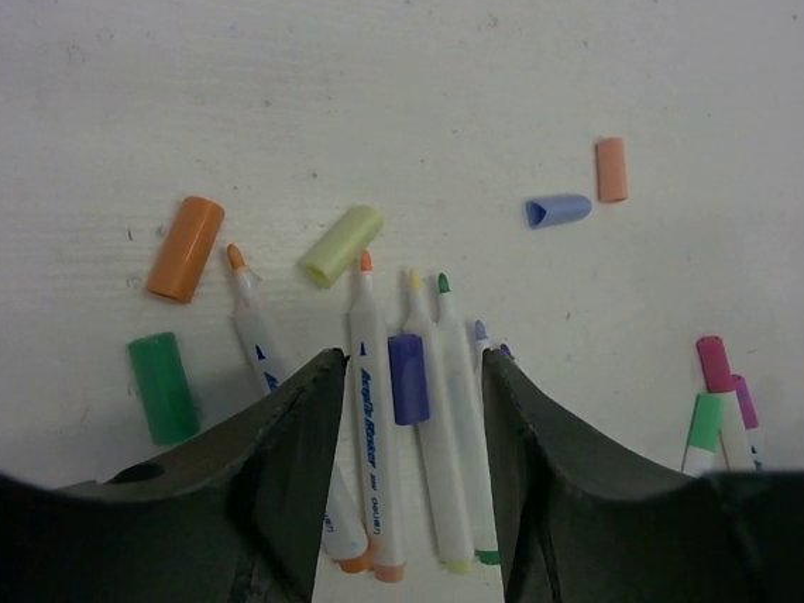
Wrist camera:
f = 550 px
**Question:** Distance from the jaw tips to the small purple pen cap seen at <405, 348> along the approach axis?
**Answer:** 2.7 centimetres.

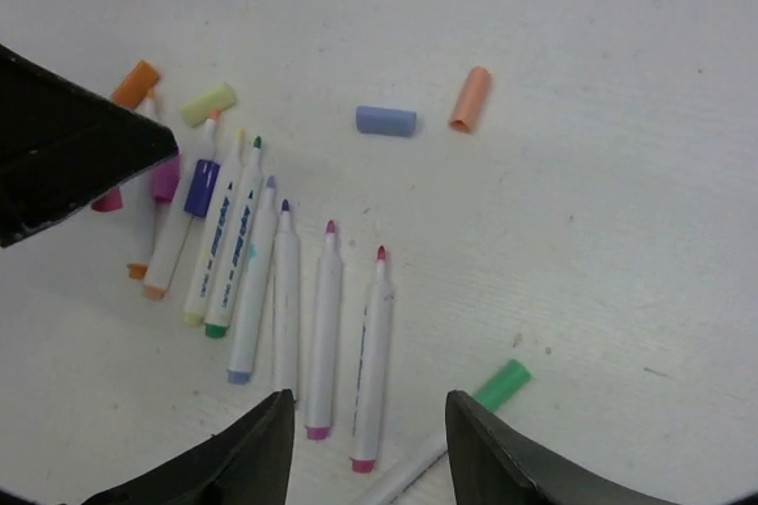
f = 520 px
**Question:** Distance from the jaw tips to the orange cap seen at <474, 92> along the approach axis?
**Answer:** 17.1 centimetres.

